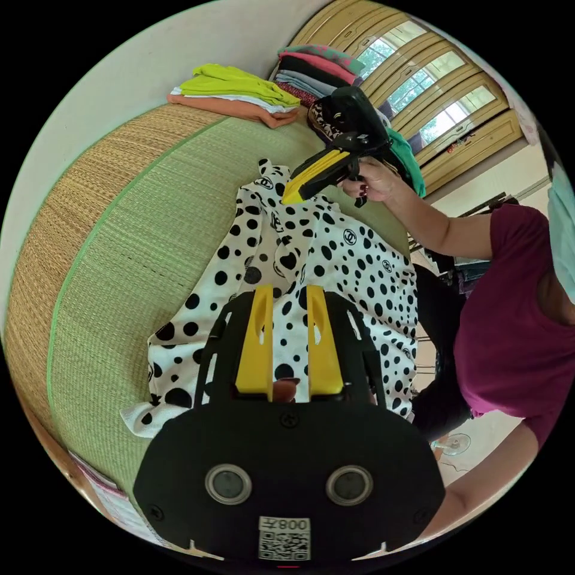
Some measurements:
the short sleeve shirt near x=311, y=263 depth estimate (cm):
26.6
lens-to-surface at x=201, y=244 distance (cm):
20.0
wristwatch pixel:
wristwatch not found
